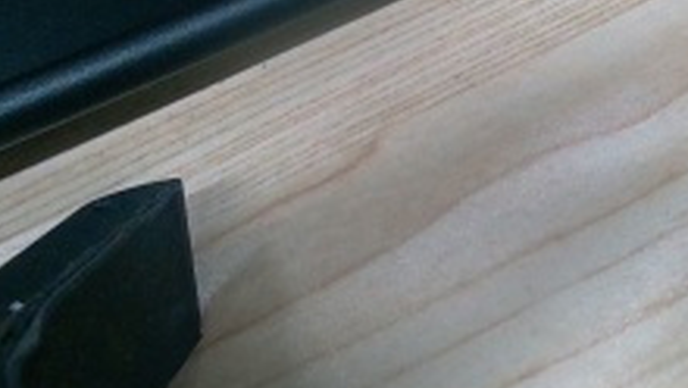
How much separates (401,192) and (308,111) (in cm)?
2.5

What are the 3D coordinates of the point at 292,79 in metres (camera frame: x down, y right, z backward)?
(-0.022, -0.010, -0.134)

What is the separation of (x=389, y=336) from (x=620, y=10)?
8.0 centimetres

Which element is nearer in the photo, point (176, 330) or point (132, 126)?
point (176, 330)

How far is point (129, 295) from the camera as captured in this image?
81mm

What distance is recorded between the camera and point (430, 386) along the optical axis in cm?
10.9

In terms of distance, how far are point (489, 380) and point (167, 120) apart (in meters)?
0.08

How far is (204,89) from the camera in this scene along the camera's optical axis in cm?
13.5

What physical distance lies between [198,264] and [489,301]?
5.0 centimetres

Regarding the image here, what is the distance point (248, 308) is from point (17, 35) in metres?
0.06

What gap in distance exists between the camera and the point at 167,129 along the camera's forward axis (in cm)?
13.3

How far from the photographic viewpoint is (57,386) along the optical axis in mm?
68

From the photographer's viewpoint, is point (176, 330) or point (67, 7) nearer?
point (176, 330)

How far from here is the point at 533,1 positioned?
134 mm

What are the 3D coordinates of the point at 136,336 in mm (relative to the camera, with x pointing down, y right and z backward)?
(16, -23, -82)

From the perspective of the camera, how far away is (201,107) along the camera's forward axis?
5.27 inches

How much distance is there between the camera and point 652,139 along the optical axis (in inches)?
4.73

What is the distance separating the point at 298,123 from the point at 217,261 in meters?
0.03

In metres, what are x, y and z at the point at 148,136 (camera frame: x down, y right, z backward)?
(-0.011, -0.036, -0.133)

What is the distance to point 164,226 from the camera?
3.44 inches

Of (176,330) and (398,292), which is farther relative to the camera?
(398,292)
